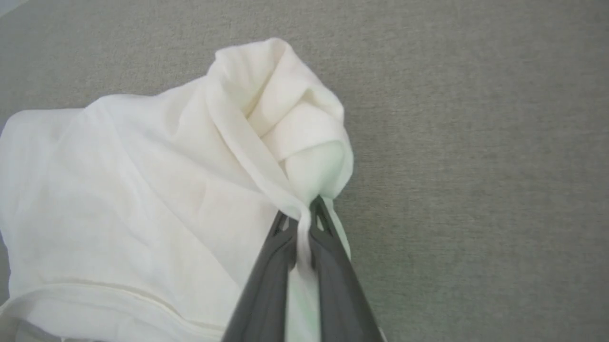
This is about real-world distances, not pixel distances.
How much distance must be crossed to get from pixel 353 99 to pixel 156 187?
0.145 metres

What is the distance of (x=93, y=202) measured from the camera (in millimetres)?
181

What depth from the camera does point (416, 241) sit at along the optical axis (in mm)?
138

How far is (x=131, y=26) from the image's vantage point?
0.230m

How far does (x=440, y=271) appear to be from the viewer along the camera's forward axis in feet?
0.438

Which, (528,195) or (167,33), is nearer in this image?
(528,195)

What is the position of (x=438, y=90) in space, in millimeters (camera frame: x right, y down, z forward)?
(87, -52, 149)

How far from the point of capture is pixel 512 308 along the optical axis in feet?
0.404

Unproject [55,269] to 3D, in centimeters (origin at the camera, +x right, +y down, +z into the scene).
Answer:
(-20.3, 8.0, 18.1)

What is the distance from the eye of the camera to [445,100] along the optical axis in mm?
147

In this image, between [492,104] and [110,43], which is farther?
[110,43]

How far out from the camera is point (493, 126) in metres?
0.139

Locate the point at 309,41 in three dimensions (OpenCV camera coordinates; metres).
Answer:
(0.005, -0.099, 0.178)

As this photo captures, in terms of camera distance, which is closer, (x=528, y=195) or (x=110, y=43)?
(x=528, y=195)

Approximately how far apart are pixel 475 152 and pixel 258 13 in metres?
0.197

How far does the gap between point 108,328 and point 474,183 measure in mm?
274

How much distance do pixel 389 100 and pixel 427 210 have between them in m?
0.074

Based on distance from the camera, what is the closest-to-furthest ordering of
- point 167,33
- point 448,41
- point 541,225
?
point 541,225 → point 448,41 → point 167,33

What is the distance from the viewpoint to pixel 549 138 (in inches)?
5.16

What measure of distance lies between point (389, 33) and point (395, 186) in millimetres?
111

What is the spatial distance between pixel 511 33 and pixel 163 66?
10.64 inches

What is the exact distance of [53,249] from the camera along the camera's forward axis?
0.602 ft

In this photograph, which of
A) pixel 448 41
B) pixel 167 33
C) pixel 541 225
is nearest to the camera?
pixel 541 225
